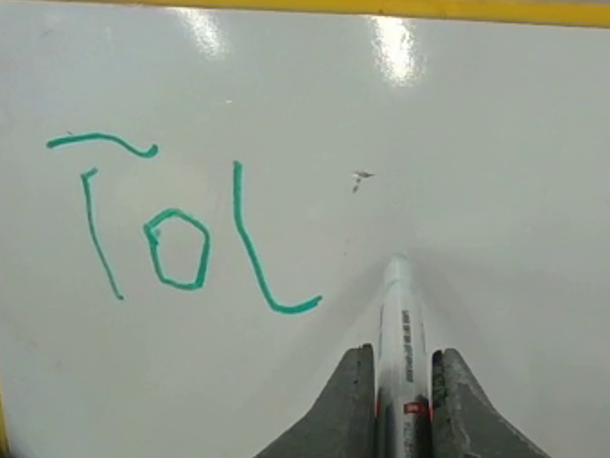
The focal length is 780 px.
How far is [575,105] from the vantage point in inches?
7.69

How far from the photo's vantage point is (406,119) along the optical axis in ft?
0.694

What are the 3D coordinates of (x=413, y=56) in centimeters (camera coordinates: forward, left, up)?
(20.7, -2.9, 4.6)

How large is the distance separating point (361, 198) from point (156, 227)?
2.63 inches

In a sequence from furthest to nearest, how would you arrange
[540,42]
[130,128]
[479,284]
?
[130,128] → [479,284] → [540,42]

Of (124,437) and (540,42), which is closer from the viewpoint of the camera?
(540,42)

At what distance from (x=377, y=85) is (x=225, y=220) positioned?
2.45 inches

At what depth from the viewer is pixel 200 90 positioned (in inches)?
9.07

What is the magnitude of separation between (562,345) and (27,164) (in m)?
0.173

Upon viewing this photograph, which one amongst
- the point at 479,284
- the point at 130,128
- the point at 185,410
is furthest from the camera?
the point at 185,410

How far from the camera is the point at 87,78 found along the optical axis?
0.242 meters

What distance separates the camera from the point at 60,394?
27.8 cm

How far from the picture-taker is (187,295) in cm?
25.0

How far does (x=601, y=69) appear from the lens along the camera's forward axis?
19.1 centimetres

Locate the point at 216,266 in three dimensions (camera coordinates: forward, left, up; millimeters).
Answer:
(243, 26, -12)

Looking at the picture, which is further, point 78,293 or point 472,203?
point 78,293

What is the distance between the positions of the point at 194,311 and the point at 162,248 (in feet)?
0.072

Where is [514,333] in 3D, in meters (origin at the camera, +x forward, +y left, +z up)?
(0.215, -0.060, -0.030)

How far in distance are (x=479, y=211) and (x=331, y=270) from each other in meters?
0.048

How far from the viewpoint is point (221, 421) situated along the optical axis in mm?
258

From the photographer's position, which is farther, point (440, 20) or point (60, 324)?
point (60, 324)

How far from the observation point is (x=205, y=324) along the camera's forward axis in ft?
0.820

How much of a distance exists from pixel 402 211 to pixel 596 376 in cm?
7.2
